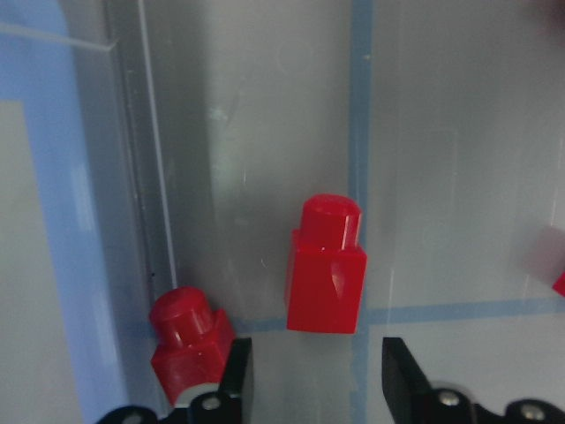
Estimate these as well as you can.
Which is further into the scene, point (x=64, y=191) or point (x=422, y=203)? point (x=422, y=203)
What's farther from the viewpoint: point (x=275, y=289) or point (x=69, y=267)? point (x=275, y=289)
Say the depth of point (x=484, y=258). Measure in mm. 215 millimeters
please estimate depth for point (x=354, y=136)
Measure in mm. 195 millimeters
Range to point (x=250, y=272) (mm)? 208 millimeters
